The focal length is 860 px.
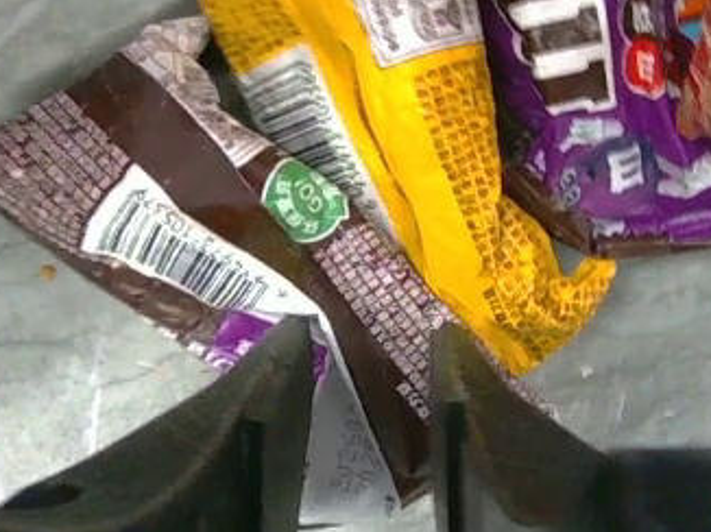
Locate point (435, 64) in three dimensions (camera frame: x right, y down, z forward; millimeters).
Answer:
(14, -35, 146)

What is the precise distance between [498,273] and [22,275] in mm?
101

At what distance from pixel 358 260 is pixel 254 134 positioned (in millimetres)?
31

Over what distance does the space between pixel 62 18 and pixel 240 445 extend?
0.389 ft

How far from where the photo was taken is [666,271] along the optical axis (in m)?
0.188

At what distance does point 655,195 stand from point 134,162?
3.83 inches

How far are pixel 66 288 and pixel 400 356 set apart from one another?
0.249ft

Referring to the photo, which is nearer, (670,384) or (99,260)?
(99,260)

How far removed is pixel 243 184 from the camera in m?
0.155

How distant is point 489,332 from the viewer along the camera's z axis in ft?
0.523

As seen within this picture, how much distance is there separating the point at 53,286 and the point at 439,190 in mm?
89

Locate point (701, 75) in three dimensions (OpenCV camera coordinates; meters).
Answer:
(0.053, -0.029, 0.127)

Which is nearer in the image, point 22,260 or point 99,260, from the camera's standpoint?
point 99,260

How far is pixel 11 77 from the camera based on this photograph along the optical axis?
0.585 ft

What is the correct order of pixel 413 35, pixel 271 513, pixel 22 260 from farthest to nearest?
1. pixel 22 260
2. pixel 413 35
3. pixel 271 513

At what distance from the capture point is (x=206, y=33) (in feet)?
0.548

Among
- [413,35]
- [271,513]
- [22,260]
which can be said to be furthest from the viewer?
[22,260]

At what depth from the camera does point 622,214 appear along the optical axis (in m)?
0.163

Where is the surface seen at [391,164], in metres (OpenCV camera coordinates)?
(0.006, -0.018, 0.151)

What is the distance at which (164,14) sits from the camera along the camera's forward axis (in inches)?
6.94

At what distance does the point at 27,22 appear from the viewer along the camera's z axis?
17.6 centimetres

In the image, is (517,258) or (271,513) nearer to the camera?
(271,513)

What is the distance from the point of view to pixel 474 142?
0.149m
